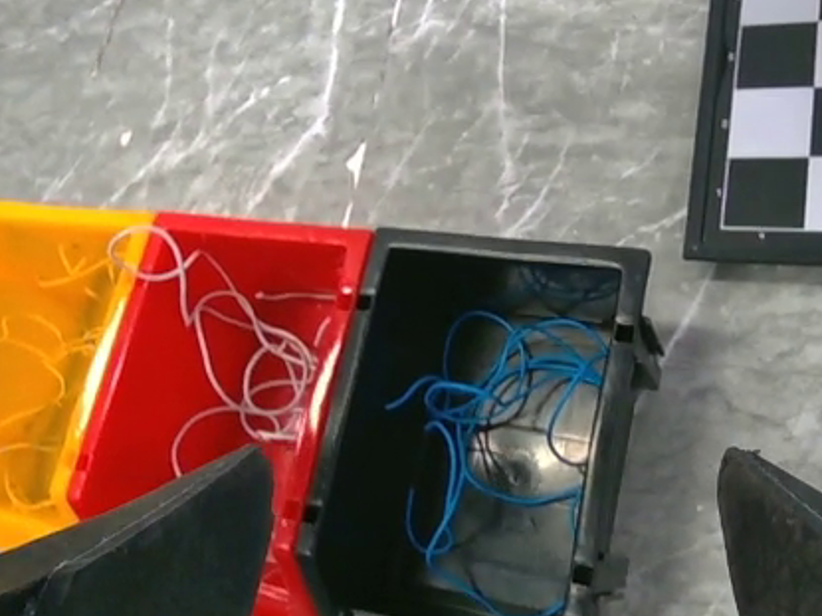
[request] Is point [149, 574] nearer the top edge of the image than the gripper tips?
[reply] No.
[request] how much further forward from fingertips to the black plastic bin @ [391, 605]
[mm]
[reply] 60 mm or so.
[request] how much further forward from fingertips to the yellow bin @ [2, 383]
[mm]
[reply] 180 mm or so.
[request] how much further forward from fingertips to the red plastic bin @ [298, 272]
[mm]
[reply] 201 mm or so.
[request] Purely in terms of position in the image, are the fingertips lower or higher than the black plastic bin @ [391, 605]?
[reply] In the image, the fingertips appear higher than the black plastic bin @ [391, 605].
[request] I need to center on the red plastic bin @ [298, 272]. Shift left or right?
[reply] Left for the red plastic bin @ [298, 272].
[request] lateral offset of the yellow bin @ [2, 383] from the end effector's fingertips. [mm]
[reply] 279 mm left to line up with the yellow bin @ [2, 383].
